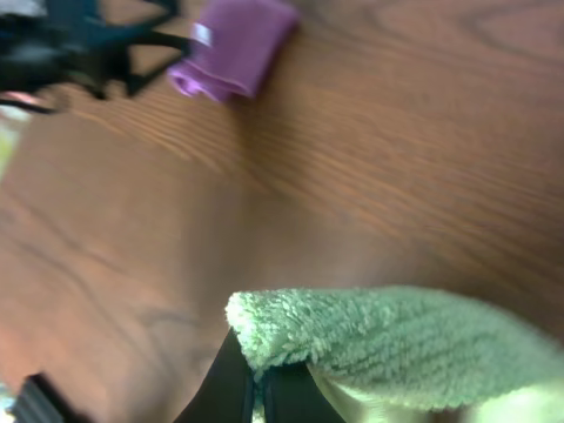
Ranking the spot at <348, 178> and the spot at <162, 227> by distance from the camera, which comes out farther?
=> The spot at <162, 227>
Ranking the spot at <539, 226> and the spot at <264, 227> by distance from the camera, which comes out farther?
=> The spot at <264, 227>
Ranking the spot at <28, 122> and the spot at <432, 52> by distance from the camera, which comes out farther?
=> The spot at <28, 122>
Give the depth of the spot at <369, 182> relative to the camera.
=> Approximately 16.3 in
How far is the spot at <28, 122> to the spot at <264, 227>?
=> Approximately 23.0 in
What's the 3D distance the spot at <369, 182> to the spot at <539, 226>?
=> Approximately 6.0 in
